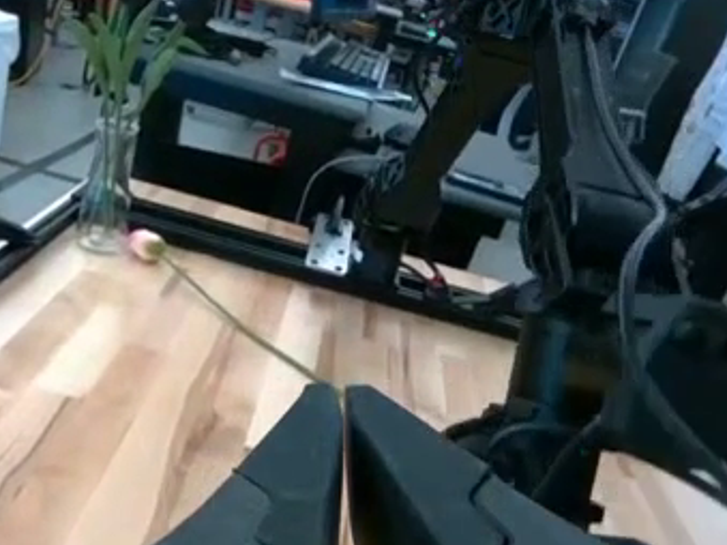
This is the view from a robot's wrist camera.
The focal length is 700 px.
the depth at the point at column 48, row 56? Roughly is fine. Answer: Approximately 470 centimetres.
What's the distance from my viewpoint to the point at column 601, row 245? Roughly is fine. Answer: Approximately 39 centimetres.
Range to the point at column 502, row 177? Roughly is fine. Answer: Approximately 128 centimetres.
